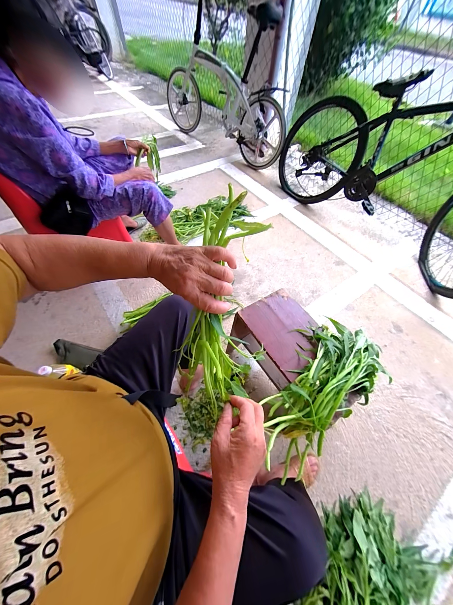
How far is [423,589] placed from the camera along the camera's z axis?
57.5cm

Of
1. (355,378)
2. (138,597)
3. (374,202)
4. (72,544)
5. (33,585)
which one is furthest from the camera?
(374,202)

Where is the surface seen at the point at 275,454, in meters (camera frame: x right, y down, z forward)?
(0.175, 0.544, 0.744)

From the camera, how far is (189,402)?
81.7 cm

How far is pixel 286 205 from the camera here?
1.550 metres

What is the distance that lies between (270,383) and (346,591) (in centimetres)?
54.1

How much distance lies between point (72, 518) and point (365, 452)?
926 mm

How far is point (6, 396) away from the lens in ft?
0.661

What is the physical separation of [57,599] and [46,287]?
325 mm

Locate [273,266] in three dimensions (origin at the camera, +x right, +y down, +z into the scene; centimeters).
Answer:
(28.1, -21.2, 122.8)

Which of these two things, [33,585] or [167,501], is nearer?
[33,585]

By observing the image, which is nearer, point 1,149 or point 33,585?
point 33,585

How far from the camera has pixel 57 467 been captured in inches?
7.62

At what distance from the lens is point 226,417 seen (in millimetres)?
304

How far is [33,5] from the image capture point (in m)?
0.566

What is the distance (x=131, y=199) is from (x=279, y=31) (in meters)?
1.661

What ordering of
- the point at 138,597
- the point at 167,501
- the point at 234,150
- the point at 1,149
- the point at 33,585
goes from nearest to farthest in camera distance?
1. the point at 33,585
2. the point at 138,597
3. the point at 167,501
4. the point at 1,149
5. the point at 234,150

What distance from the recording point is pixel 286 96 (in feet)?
5.328

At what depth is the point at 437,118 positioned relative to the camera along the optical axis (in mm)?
1091

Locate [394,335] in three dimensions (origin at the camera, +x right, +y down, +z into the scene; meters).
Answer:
(0.828, 0.160, 1.021)

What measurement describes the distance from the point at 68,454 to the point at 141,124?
2.860 m

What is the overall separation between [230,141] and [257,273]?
1.551 m

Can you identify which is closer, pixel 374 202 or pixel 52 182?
pixel 52 182
